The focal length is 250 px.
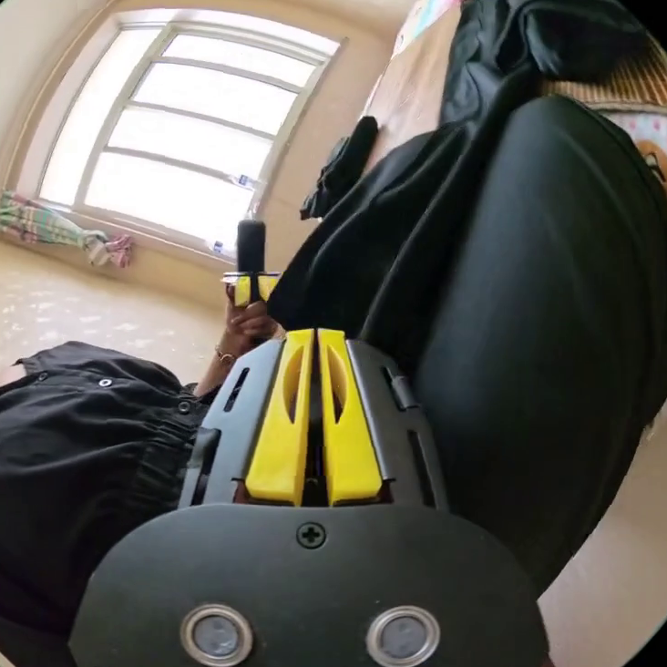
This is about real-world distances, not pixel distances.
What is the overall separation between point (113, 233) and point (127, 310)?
0.76m

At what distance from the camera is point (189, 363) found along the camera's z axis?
0.96 meters

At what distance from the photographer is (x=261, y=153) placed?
151.1 centimetres

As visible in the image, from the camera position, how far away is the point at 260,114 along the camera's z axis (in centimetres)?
141.2

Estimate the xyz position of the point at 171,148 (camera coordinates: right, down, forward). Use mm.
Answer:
(-1161, -1388, 1355)

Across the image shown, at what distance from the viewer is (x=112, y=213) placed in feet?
4.48

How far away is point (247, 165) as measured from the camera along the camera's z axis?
1516 mm

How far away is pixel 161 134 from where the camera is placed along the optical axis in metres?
1.30

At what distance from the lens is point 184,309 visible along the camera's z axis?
1.43m

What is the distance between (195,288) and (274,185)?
33.80 inches

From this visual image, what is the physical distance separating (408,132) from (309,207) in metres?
0.47

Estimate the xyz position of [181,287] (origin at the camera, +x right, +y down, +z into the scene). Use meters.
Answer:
(-1.025, -0.319, 1.527)

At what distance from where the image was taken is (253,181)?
1.49 m

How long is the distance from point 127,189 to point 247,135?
1011 millimetres

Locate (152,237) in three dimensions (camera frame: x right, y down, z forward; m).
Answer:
(-1.211, -0.663, 1.389)

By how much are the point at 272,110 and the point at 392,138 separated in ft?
4.98

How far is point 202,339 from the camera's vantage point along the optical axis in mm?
1195

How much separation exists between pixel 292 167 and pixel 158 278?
1159mm
